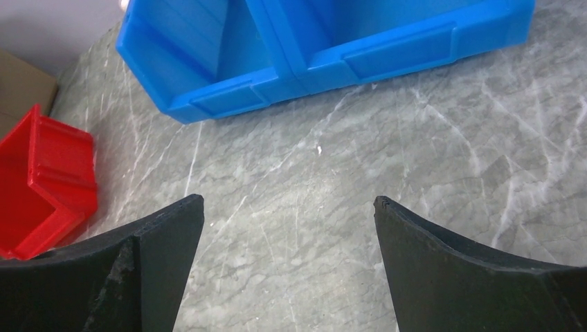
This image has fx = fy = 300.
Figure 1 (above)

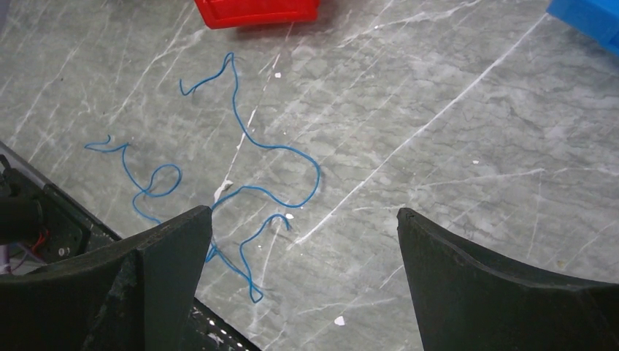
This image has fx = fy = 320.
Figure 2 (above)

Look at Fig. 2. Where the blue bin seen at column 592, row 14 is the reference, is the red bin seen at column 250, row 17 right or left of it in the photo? Left
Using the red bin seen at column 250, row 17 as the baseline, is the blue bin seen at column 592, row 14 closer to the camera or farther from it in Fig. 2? Closer
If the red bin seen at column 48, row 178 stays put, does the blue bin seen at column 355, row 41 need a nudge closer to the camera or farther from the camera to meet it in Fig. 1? Farther
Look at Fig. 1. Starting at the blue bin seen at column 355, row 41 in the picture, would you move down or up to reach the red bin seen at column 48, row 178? Down
